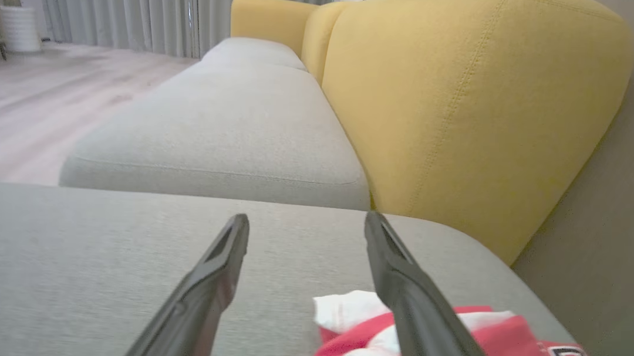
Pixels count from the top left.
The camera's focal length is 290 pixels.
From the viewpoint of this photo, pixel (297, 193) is 503 millimeters away.
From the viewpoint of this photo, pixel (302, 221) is 335 millimeters away.
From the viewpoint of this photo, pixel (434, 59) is 474 millimeters away.
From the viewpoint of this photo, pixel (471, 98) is 431 millimeters away.
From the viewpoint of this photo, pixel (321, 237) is 313 millimeters away.
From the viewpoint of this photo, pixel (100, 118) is 1407 millimeters away.
